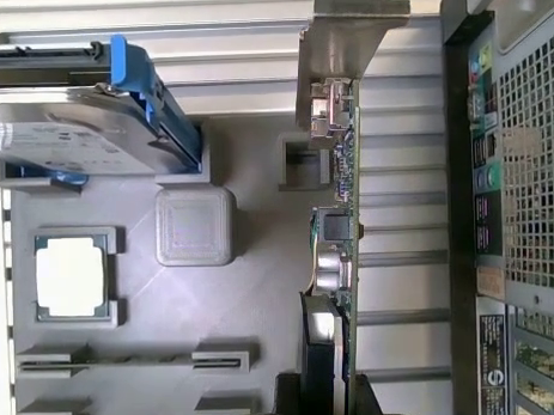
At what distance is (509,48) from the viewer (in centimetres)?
24.6

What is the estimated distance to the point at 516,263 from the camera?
239 millimetres

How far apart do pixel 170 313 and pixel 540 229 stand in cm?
22.2

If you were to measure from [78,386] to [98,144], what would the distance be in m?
0.17

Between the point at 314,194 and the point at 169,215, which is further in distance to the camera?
the point at 314,194

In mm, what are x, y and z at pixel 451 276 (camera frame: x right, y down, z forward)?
(110, 44, 293)

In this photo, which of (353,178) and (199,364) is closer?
(353,178)

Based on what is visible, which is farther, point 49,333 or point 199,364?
point 49,333

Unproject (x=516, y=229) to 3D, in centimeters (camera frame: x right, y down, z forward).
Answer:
(12.3, 1.1, 24.0)

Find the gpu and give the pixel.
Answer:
(336, 229)

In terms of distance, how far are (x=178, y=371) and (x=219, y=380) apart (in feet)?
0.09

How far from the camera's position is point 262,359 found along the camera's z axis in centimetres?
30.6

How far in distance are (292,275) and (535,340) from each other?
14.8 cm

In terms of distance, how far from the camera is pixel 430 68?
320 millimetres

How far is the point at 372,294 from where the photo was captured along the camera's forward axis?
31.2cm

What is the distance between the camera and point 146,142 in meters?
0.23

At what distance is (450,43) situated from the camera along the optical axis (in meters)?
0.30

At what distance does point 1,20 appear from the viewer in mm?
332

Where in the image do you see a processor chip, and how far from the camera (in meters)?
[71,279], 0.296 meters
